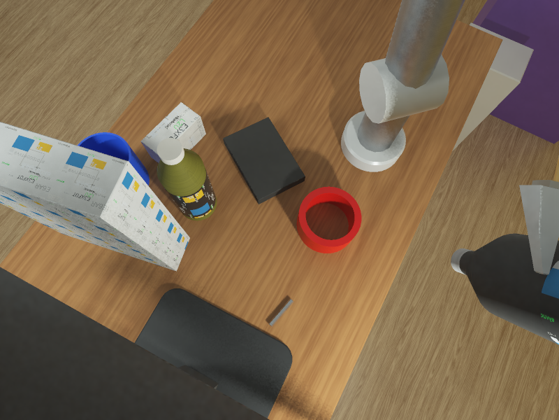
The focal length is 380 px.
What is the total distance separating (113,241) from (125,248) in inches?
1.84

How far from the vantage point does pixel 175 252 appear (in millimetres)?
562

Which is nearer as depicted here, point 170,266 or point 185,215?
point 170,266

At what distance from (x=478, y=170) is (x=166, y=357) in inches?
64.40

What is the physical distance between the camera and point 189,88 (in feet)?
2.310

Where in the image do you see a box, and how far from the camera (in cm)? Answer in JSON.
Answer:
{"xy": [177, 128], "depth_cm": 61.0}

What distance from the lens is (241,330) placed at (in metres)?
0.561

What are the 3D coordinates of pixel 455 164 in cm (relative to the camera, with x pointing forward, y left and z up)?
(172.5, -80.4, 20.9)

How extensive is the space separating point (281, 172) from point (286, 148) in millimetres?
46

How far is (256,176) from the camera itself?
628 mm

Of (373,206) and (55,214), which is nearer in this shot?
(55,214)

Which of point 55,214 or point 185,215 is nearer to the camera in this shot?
point 55,214

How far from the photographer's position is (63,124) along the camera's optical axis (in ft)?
5.701

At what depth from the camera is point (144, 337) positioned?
554 mm

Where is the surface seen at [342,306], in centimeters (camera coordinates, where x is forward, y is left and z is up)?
(58.5, -9.7, -15.0)

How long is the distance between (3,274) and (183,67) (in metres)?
0.465

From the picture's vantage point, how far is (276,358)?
55.0cm

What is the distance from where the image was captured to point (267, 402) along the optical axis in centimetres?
53.1
